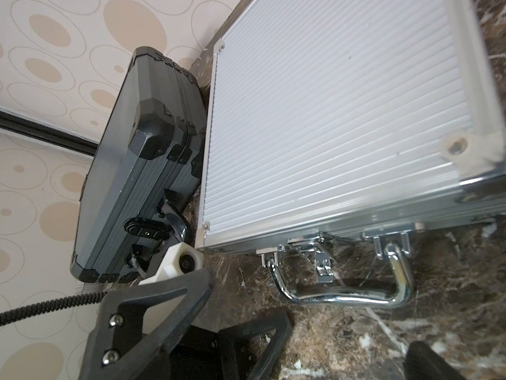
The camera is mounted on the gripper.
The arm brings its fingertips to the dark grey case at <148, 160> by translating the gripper 16.9 centimeters left, 0.7 centimeters up and 23.2 centimeters forward.
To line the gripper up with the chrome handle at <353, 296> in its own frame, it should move 4.3 centimeters right and 3.0 centimeters down.
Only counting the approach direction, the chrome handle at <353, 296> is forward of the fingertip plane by 6.1 centimeters.
